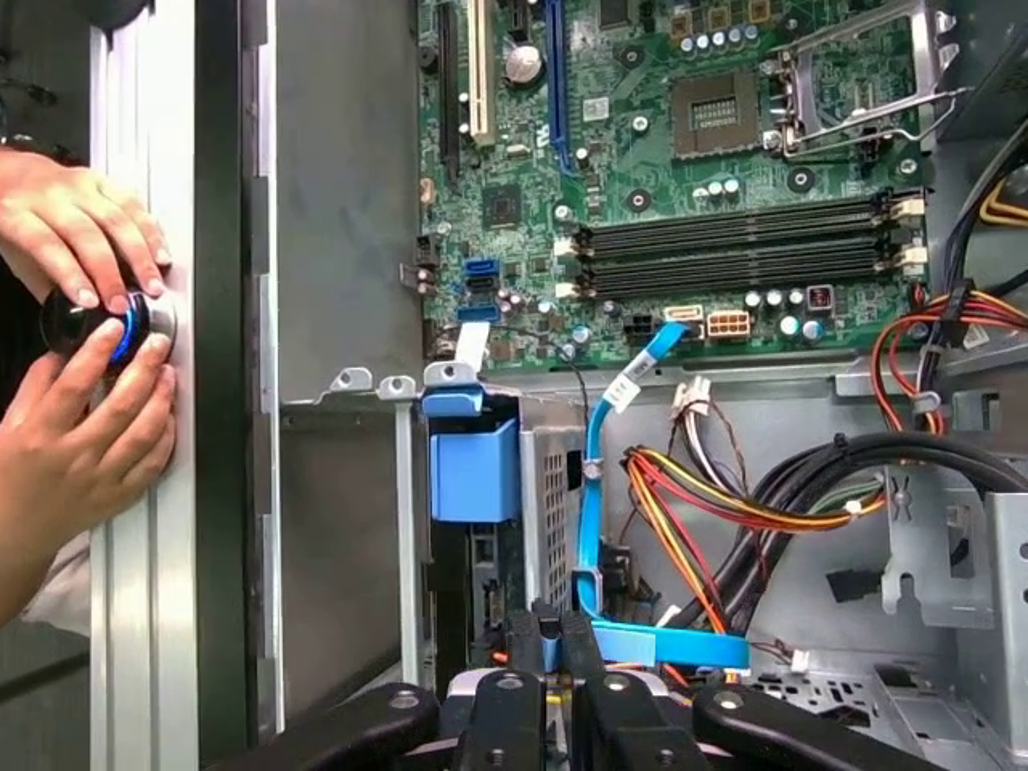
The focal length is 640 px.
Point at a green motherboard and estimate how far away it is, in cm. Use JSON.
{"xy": [644, 217], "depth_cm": 31.8}
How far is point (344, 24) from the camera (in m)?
0.298
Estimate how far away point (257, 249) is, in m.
0.203
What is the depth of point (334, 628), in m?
0.257
